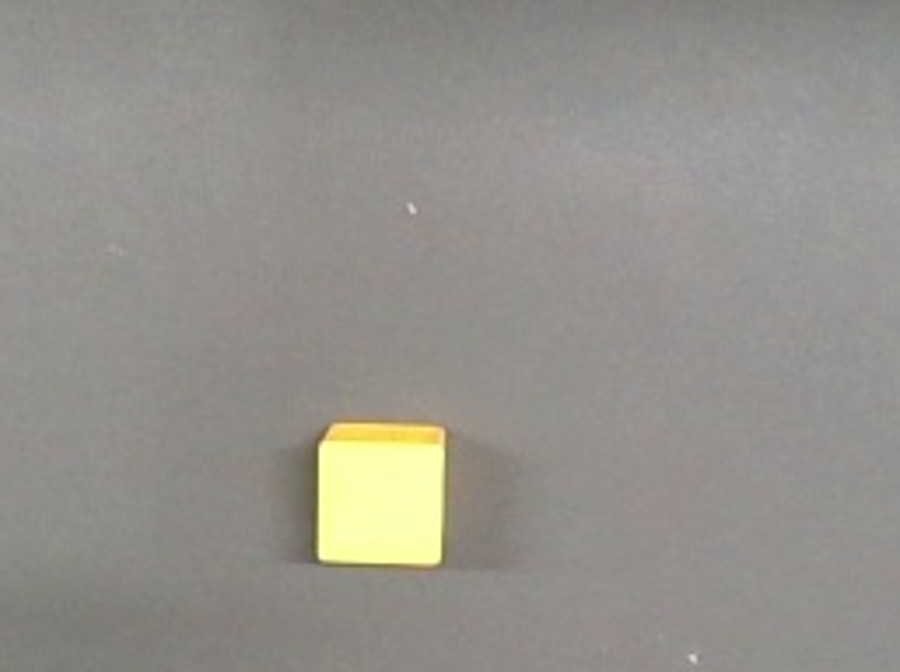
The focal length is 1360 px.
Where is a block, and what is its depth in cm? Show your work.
Pixel: (383, 470)
Endpoints: (318, 492), (444, 496)
Span in pixels = √((444 − 318)² + (496 − 492)²) = 126 px
Actual span ≈ 5.1 cm
Distance = focal length × actual span ÷ span in pixels = 1360 × 5.1 ÷ 126 = 55.0 cm
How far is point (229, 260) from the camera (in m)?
0.590
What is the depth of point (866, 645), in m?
0.613
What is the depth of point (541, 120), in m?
0.579
